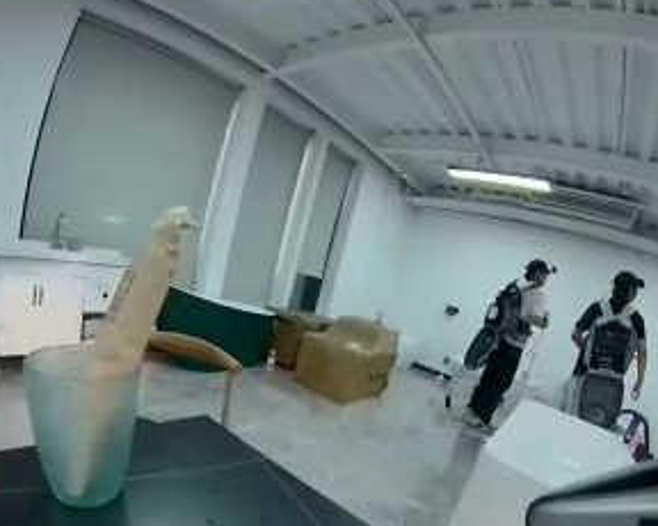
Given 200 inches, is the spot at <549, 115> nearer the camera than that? Yes.
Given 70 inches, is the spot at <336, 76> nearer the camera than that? No.
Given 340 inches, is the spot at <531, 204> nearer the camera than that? Yes.
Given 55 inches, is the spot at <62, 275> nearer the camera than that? No.
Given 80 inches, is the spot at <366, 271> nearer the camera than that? No.
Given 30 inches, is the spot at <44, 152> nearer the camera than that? No.
